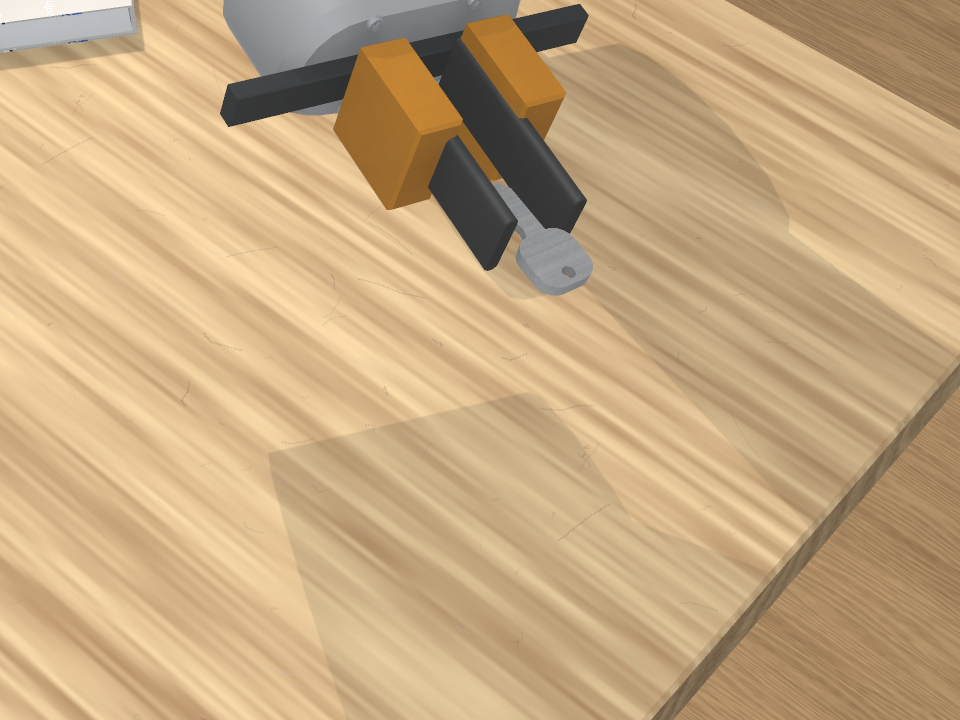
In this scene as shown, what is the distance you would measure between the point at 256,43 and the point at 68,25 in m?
0.284

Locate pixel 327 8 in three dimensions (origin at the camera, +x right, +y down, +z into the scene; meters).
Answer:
(-0.041, -0.096, 0.484)

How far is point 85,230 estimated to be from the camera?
0.699 meters

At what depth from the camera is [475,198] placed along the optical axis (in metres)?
0.480

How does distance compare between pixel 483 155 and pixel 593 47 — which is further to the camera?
pixel 593 47

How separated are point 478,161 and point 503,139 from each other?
18 mm

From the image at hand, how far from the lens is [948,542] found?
1.599 meters

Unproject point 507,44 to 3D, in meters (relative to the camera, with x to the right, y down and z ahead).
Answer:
(0.008, -0.089, 0.503)

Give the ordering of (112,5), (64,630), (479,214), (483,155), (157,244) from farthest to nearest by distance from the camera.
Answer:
(112,5) → (157,244) → (64,630) → (483,155) → (479,214)

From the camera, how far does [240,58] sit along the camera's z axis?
75.5 cm

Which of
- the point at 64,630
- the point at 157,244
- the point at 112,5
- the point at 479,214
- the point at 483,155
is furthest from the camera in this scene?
the point at 112,5

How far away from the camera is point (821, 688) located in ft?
4.967

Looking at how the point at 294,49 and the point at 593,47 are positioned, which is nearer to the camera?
the point at 294,49

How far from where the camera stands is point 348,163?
720 millimetres

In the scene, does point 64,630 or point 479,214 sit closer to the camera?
point 479,214

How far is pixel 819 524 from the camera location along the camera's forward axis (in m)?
0.622

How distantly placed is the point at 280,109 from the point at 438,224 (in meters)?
0.215

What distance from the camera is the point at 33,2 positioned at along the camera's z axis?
0.751 metres

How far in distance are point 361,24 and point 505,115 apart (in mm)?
47

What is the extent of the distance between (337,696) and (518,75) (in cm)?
21.5

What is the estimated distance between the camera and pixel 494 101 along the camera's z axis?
0.501 meters

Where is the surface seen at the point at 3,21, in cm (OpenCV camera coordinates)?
(-19.9, -14.2, 74.4)
